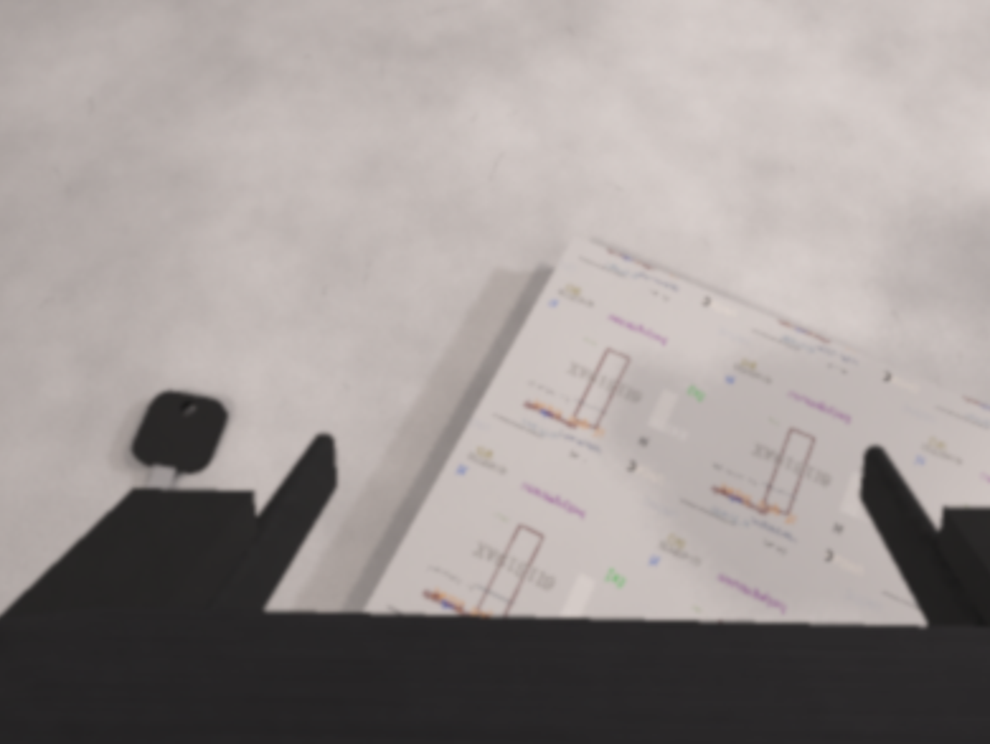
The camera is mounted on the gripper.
Query: Which way should you move, and how far in each direction, so you point directly at the point at [625, 102]?
Result: Right 0.7 cm, up 3.4 cm.
Query: Align with the key: left or right?
Result: Left.
Query: In 3D, how far are the fingertips from the point at [788, 316]?
Result: 16.3 cm.
